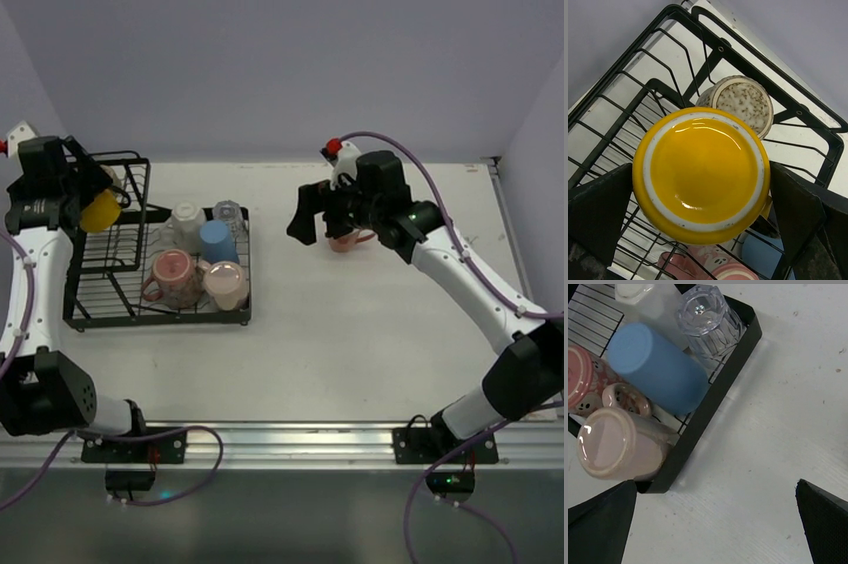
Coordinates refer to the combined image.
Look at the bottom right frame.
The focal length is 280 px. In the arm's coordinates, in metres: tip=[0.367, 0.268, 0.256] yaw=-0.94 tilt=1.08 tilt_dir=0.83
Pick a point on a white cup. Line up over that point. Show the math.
White cup: at (638, 287)
Where the gripper would land: (775, 486)
Error right in the image: about -0.135 m
Error up in the image: about 0.232 m
Image right, in the arm's axes = (cos(yaw), sin(yaw)) = (cos(-0.94), sin(-0.94)) = (0.590, -0.808)
Image up, in the arm's axes = (-sin(yaw), cos(yaw)) = (0.808, 0.590)
Move = error right * image right + error up * image up = -0.135 * (0.590, -0.808) + 0.232 * (0.808, 0.590) = (0.108, 0.246) m
Target = tip + move = (0.367, 0.268) + (0.108, 0.246) = (0.475, 0.514) m
Distance to move = sqrt(0.108^2 + 0.246^2) = 0.269 m
Lined up already (within 0.02 m)? 0.269 >= 0.02, so no
